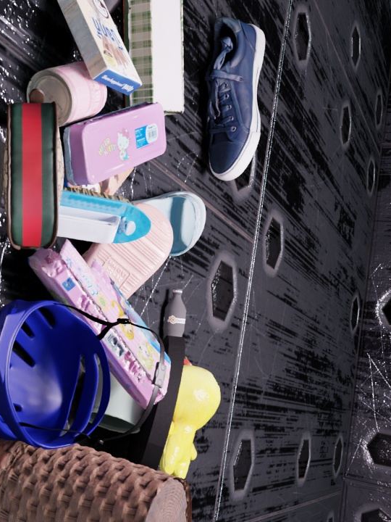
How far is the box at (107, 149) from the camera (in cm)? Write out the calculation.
Edges: (63, 159), (165, 129)
Actual span parallel to the image plane ≈ 13.5 cm
Apparent span = √((165 - 63)² + (159 - 129)²) = 106 px
Focal length ≈ 660 px
Distance = focal length · actual span / apparent span = 660 · 13.5 / 106 = 84.1 cm
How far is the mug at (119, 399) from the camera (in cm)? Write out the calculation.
Edges: (97, 391), (131, 428)
Actual span parallel to the image plane ≈ 7.1 cm
Apparent span = √((131 - 97)² + (428 - 391)²) = 50 px
Distance = focal length · actual span / apparent span = 660 · 7.1 / 50 = 93.7 cm
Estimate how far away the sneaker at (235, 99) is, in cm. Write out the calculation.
Edges: (238, 20), (229, 181)
Actual span parallel to the image plane ≈ 28.3 cm
Apparent span = √((238 - 229)² + (181 - 20)²) = 161 px
Distance = focal length · actual span / apparent span = 660 · 28.3 / 161 = 116.0 cm
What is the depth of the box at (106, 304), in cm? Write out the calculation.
Edges: (47, 249), (163, 398)
Actual span parallel to the image plane ≈ 22.8 cm
Apparent span = √((163 - 47)² + (398 - 249)²) = 189 px
Distance = focal length · actual span / apparent span = 660 · 22.8 / 189 = 79.6 cm
